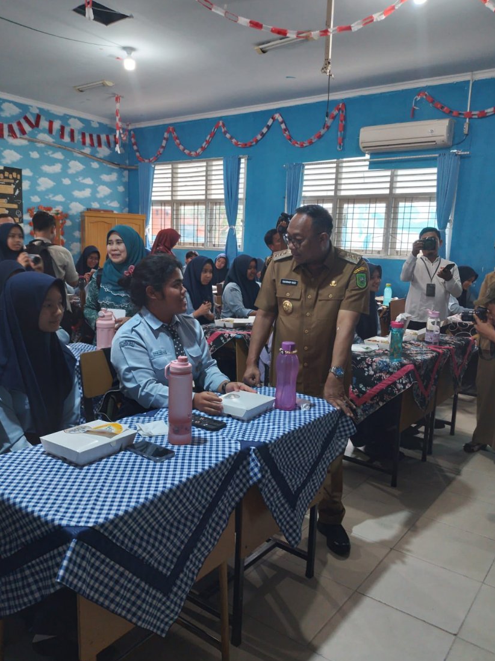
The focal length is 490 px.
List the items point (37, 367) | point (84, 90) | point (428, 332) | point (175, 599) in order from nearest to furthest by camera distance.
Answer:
point (175, 599), point (37, 367), point (428, 332), point (84, 90)

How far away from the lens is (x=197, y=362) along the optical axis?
195 centimetres

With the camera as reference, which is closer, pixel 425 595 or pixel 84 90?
pixel 425 595

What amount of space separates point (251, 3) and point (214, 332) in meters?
3.15

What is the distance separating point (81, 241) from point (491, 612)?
27.3ft

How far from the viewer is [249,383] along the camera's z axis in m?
2.15

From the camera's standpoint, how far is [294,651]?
1.66m

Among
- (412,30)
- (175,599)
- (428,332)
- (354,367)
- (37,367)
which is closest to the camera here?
(175,599)

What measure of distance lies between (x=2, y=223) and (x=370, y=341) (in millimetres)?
3017

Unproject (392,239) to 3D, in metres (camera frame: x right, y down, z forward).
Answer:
(2.04, -1.27, 6.87)

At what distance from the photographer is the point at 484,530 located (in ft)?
8.24

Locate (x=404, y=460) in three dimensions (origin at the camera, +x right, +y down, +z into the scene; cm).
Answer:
(106, 88, 331)

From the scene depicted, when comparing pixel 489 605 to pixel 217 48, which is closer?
pixel 489 605

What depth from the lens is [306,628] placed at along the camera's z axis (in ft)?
5.82

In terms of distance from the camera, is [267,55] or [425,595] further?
[267,55]

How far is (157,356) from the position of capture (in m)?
1.79

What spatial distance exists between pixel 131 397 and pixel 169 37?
16.0 ft

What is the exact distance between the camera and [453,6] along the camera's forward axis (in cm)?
433

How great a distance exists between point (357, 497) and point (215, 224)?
6.67m

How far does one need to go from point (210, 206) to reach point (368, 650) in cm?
787

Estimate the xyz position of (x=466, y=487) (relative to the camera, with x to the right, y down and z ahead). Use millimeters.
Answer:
(1323, 948, 2969)

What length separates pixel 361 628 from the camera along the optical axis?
1789mm

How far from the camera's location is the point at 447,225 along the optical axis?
6.32 metres
